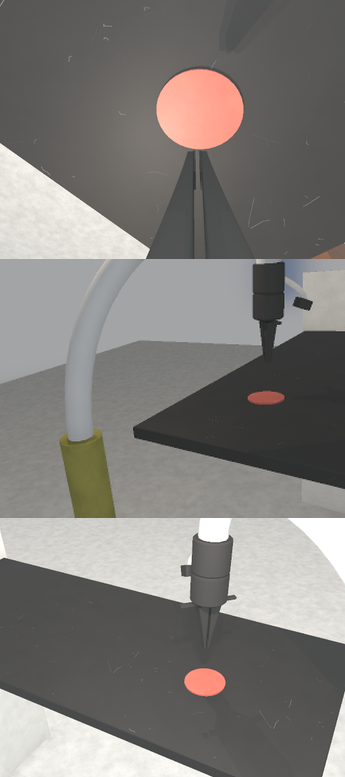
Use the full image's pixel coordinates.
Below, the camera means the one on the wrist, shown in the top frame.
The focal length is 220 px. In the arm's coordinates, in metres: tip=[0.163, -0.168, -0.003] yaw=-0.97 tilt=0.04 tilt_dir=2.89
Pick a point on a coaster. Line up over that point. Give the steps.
Coaster: pixel (199, 109)
Spot straight below the gripper: (198, 106)
Gap right in the picture ≈ 0.001 m
Gap up in the picture ≈ -0.003 m
Picture right, in the arm's axes = (cos(yaw), sin(yaw)) = (cos(-0.97), sin(-0.97)) = (0.565, -0.825)
Picture up, in the arm's axes = (-sin(yaw), cos(yaw)) = (0.825, 0.565)
Move = gap right × picture right + gap up × picture up = 0.001 × (0.565, -0.825) + (-0.003) × (0.825, 0.565) = (-0.002, -0.003) m
Goal = tip + move = (0.163, -0.168) + (-0.002, -0.003) = (0.161, -0.171) m
Distance to move = √((-0.002)² + (-0.003)²) = 0.004 m
Lined up before the move (within 0.02 m)? 0.004 < 0.02, so yes
